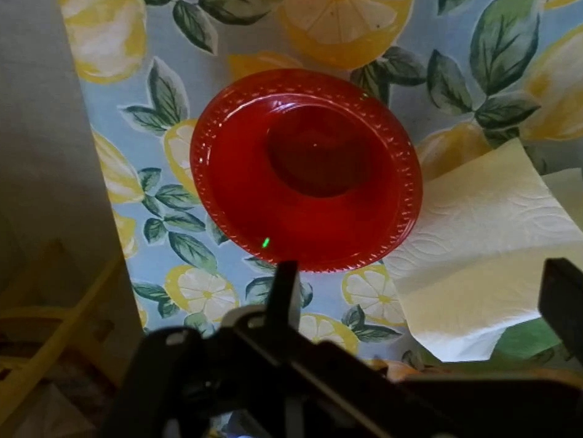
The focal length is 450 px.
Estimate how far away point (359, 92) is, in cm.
24.1
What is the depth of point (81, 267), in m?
1.654
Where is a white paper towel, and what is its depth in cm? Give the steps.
Location: (490, 247)
Opposite edges: (398, 299), (580, 211)
Apparent span = sqrt((580 - 398)**2 + (299 - 211)**2) = 202 px
Real span ~ 13.5 cm
Depth = focal length * real span / apparent span = 450 * 13.5 / 202 = 30.1 cm
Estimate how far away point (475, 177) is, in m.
0.288
